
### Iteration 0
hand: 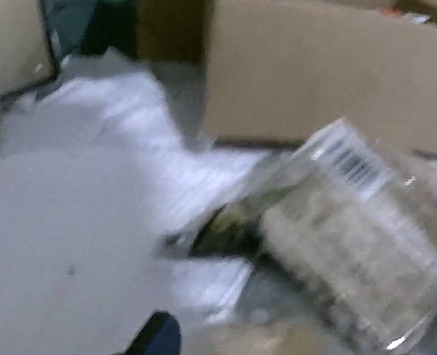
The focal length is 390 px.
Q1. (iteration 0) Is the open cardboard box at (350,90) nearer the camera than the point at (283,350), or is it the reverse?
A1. The point at (283,350)

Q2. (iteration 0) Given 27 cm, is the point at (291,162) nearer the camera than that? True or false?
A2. True


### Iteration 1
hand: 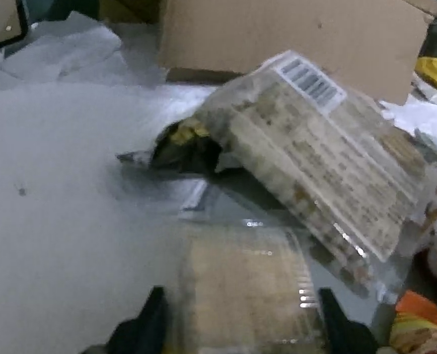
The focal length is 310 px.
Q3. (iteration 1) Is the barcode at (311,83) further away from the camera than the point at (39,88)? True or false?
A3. False

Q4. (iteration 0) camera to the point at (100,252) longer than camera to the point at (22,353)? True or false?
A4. True

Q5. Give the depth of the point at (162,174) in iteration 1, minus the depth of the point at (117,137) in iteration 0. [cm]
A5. -13.9 cm

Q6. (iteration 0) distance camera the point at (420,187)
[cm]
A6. 19.7 cm

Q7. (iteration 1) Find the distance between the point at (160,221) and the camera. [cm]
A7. 14.8 cm

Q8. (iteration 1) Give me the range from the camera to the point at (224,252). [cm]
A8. 10.9 cm

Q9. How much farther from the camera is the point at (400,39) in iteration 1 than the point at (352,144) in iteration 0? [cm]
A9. 3.5 cm

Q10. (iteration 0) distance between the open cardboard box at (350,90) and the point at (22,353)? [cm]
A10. 26.8 cm

